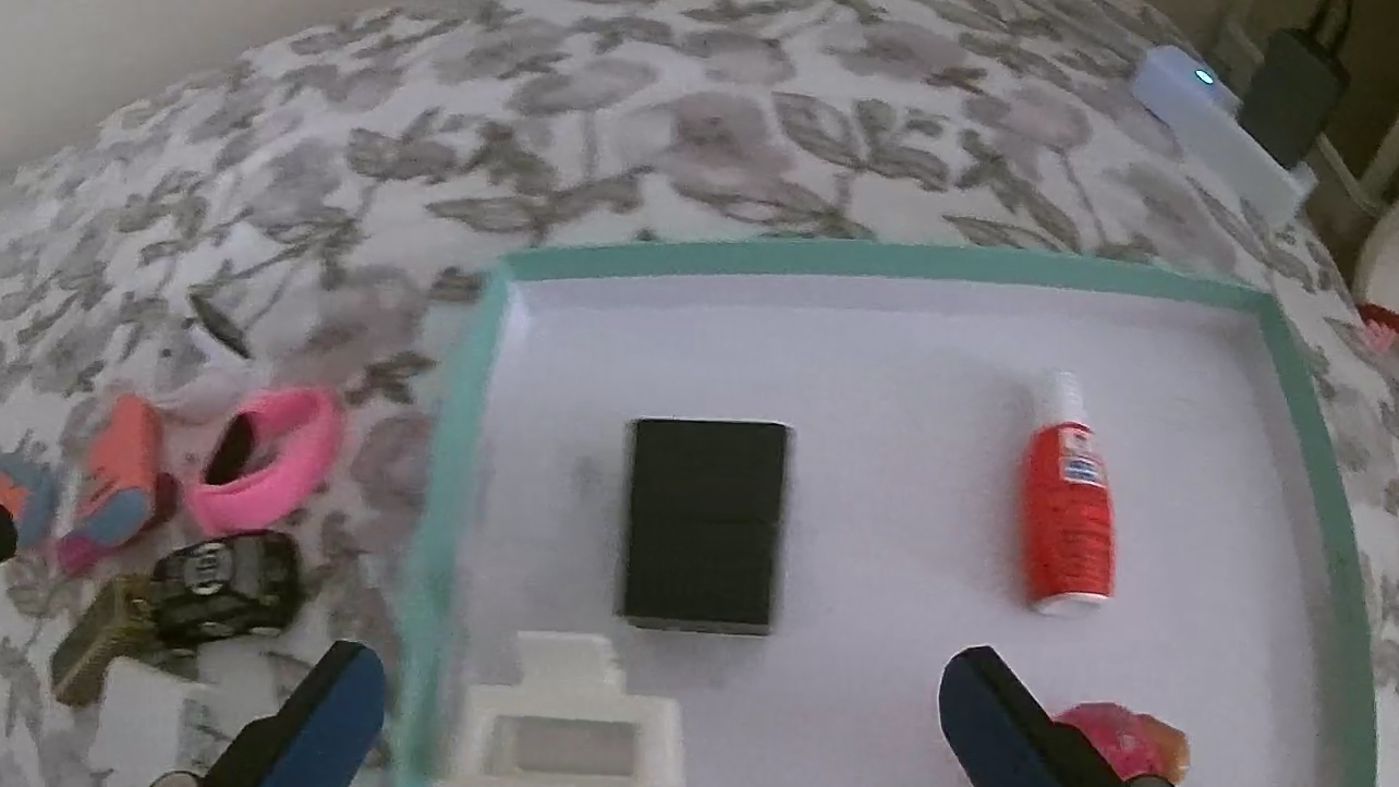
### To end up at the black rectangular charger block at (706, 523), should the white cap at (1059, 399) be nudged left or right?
left

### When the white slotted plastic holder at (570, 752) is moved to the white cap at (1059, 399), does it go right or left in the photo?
right

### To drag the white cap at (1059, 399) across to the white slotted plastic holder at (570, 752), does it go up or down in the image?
down

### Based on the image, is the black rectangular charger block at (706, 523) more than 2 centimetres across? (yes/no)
yes

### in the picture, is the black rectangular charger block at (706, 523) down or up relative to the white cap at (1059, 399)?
down

